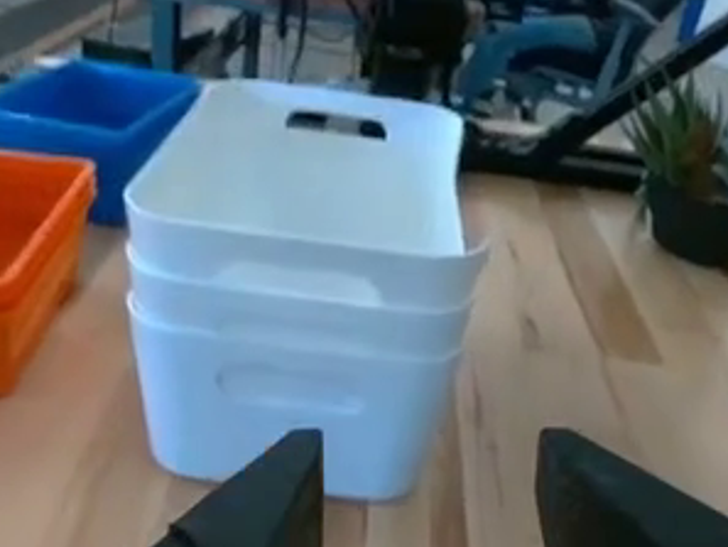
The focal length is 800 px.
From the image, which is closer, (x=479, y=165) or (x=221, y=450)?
(x=221, y=450)

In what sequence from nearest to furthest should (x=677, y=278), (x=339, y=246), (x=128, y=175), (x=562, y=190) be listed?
(x=339, y=246)
(x=128, y=175)
(x=677, y=278)
(x=562, y=190)

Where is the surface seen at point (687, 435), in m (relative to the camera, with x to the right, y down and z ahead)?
(0.177, 0.089, 0.426)

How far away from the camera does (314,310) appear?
0.969 ft

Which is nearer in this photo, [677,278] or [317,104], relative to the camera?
[317,104]

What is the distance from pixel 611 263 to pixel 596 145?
0.702 feet

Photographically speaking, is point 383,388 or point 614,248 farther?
point 614,248

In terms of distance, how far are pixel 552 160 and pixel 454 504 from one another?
0.479 meters

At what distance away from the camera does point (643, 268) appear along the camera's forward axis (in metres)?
0.618

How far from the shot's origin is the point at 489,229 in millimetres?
645

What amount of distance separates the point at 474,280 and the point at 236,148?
0.538 feet

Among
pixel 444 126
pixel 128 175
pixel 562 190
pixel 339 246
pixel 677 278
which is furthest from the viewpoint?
pixel 562 190

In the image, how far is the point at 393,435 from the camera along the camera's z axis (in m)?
0.322

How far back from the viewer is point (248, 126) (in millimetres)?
409

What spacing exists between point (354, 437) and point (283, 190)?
5.74 inches

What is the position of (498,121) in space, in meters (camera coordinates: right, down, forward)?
(0.128, -0.143, 0.763)

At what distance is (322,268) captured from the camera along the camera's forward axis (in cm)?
28.9

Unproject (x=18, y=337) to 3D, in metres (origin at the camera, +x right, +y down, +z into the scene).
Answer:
(-0.165, 0.031, 0.377)

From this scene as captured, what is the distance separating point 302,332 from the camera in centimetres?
30.0

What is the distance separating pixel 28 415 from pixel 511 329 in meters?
0.287

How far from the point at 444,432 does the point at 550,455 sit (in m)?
0.310

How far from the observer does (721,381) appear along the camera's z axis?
481 mm

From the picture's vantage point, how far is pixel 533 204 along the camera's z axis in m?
0.709
